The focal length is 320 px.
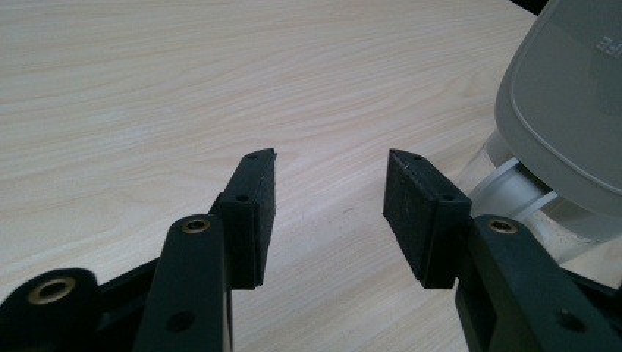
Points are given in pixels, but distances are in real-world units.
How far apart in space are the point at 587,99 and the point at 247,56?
277 mm

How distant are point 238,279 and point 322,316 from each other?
106 millimetres

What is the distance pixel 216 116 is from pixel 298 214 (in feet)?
0.362

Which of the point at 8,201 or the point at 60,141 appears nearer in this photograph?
the point at 8,201

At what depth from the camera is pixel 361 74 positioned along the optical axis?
32.6cm

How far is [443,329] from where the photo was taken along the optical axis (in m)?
0.180

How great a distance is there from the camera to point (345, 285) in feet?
0.617

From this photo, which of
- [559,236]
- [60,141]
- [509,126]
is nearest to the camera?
[509,126]

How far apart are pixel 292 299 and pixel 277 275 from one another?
17 mm

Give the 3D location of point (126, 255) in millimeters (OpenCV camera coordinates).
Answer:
(-105, 45, 180)

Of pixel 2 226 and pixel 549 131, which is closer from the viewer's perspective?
pixel 549 131

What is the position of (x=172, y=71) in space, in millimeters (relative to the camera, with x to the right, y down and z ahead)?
(-125, -95, 285)

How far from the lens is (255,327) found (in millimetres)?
167

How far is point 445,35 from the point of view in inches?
16.12

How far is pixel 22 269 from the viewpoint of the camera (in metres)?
0.168

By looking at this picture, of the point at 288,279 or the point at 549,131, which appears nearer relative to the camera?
the point at 549,131

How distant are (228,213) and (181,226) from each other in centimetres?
1.1

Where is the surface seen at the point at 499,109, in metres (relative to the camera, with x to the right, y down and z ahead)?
(0.080, -0.028, 0.134)

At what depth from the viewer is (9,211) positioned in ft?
0.607

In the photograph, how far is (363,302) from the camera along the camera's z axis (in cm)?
18.3

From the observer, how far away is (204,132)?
246 mm

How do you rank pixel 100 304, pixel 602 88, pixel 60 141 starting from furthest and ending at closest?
pixel 60 141, pixel 602 88, pixel 100 304

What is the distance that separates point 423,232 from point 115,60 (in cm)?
30.8
